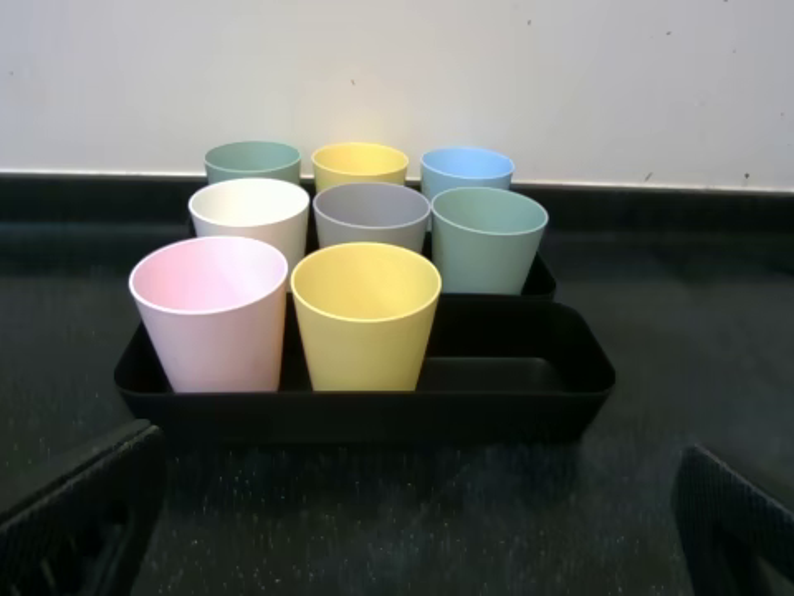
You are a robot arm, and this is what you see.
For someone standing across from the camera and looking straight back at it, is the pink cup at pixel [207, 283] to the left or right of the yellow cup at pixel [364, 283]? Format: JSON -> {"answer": "right"}
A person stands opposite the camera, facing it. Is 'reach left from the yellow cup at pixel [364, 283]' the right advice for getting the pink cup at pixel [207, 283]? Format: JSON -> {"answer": "no"}
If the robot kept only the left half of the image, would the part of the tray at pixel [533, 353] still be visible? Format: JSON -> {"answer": "no"}
